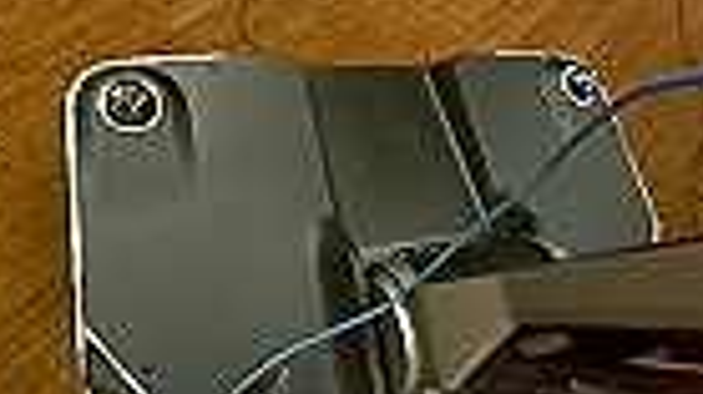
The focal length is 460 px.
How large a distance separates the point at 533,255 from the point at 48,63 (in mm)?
714

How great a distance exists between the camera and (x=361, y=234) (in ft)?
1.526

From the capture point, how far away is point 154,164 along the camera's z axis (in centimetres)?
41.2

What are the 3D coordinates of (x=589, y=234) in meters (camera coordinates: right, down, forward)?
(0.289, 0.046, 0.555)

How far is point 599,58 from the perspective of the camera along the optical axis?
3.386ft

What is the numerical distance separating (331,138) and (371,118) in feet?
0.197

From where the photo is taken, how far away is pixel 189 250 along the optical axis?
40.0 cm

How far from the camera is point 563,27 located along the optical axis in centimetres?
101.1

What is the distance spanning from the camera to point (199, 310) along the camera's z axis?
1.272 feet

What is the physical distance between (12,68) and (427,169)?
607 millimetres

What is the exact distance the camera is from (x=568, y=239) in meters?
0.539

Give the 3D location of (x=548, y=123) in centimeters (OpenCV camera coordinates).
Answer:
(24.9, -9.3, 57.7)

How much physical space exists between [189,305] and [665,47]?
1223mm

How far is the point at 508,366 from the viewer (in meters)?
0.301

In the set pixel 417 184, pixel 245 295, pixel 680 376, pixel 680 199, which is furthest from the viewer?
pixel 680 199

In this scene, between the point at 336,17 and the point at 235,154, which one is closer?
the point at 235,154

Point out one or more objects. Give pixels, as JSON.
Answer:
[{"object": "thin blue cable", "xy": [644, 93]}]

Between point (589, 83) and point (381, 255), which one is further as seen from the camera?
point (589, 83)
